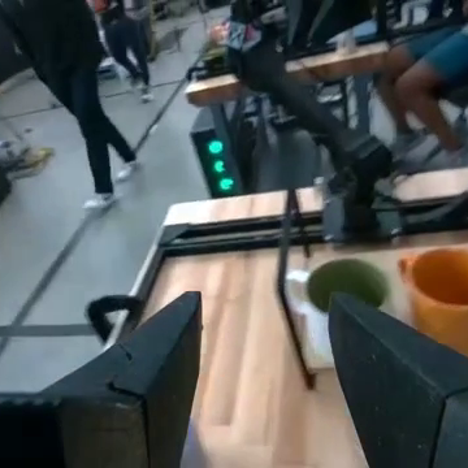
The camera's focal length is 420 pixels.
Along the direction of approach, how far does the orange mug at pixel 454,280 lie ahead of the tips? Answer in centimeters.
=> 32.0 centimeters forward.
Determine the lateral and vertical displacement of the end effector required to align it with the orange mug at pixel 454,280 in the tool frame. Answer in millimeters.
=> Go 231 millimeters to the right and 145 millimeters down.
